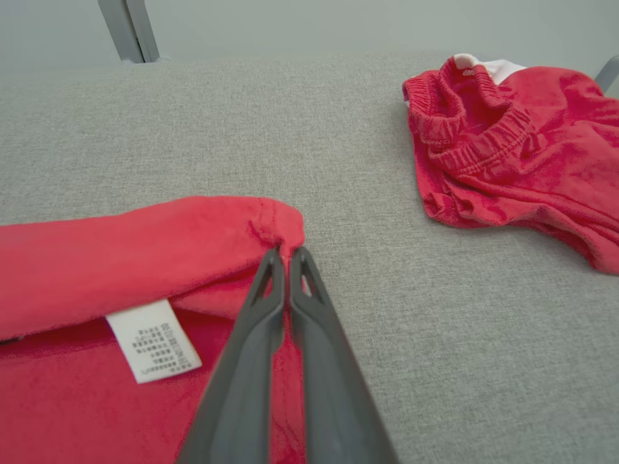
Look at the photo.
Is point (349, 243) out past 4.5 inches from the camera? Answer yes or no.
Yes.
how far is it point (438, 75) to point (406, 372)
Round it.
9 inches.
Does the photo show a label? Answer yes or no.
Yes.
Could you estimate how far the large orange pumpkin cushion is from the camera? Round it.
This photo doesn't show any large orange pumpkin cushion.
